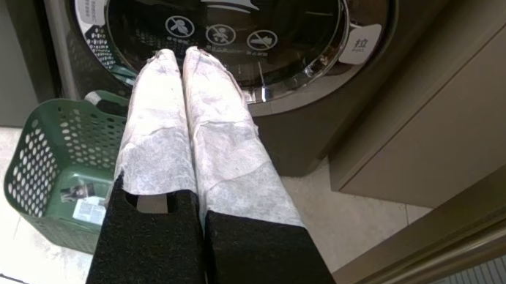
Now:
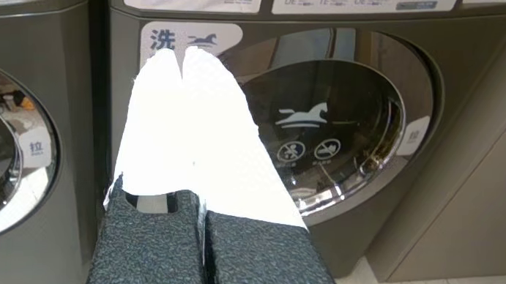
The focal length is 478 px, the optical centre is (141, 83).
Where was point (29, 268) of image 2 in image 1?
out of view
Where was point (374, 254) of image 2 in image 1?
[335, 163]
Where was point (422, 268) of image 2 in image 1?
[378, 187]
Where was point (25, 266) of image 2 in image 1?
out of view
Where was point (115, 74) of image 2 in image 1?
out of view
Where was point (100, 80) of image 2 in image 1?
out of view
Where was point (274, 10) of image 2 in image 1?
out of view
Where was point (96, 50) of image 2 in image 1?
out of view
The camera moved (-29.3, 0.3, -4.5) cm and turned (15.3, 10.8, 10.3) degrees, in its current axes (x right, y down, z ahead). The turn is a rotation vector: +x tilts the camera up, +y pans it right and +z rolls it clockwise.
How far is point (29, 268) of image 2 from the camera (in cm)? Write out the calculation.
In image 1: out of view, so can't triangulate
Estimated depth: about 109.5 cm
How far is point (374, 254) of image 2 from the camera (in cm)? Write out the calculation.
In image 1: (335, 163)
Lens distortion: small
Corrected for the turn = (335, 163) rotated by (-15.3, -10.8, -10.3) degrees = (269, 264)
Disparity in x = 269 - 374 = -105 px
Pixels from centre = 269 - 141 = 128 px
Depth = (focal length * move right - pixels from centre * move ahead) / disparity = (478 * (-29.3) - 128 * (-4.5)) / (-105) = (-14005.4 - (-576)) / (-105) = -13429.4 / (-105) = 127.9 cm
